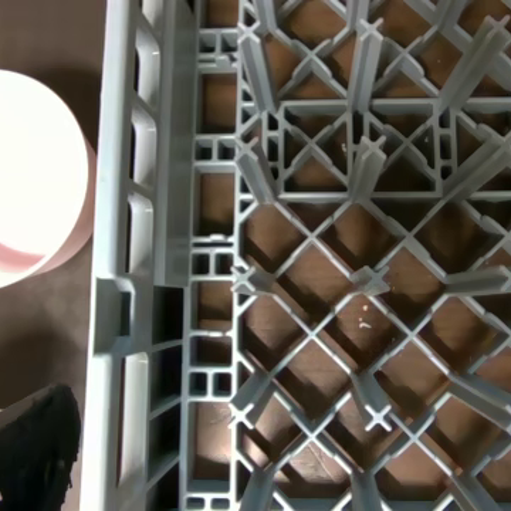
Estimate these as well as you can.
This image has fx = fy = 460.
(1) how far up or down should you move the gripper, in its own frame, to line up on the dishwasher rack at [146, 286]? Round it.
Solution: 3 cm down
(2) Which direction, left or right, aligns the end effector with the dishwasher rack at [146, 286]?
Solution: left
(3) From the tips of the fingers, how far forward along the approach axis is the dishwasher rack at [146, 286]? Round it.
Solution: 12 cm
